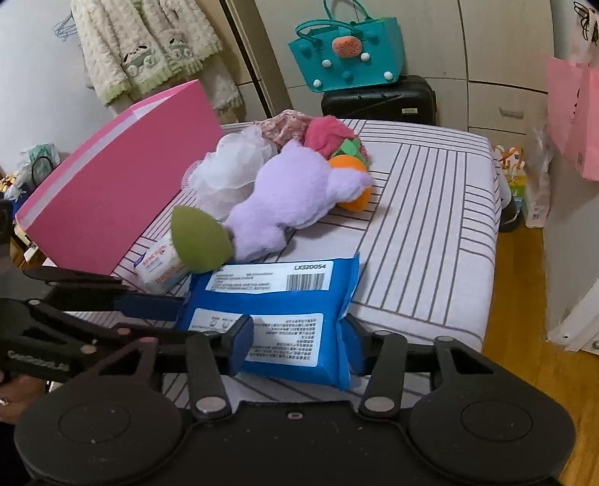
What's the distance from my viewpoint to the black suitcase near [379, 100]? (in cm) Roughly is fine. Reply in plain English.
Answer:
Relative to the camera, the black suitcase near [379, 100] sits at a depth of 75 centimeters.
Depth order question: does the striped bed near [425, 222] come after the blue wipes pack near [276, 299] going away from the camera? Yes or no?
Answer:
yes
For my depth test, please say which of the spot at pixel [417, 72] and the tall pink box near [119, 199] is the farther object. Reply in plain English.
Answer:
Looking at the spot at pixel [417, 72] and the tall pink box near [119, 199], the one further back is the spot at pixel [417, 72].
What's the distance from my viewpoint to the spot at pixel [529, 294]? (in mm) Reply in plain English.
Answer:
Measured from the camera, the spot at pixel [529, 294] is 737 millimeters away.
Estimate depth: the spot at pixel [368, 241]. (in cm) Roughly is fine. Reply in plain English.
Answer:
The depth of the spot at pixel [368, 241] is 21 centimeters.
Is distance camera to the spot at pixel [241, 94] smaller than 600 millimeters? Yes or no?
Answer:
no
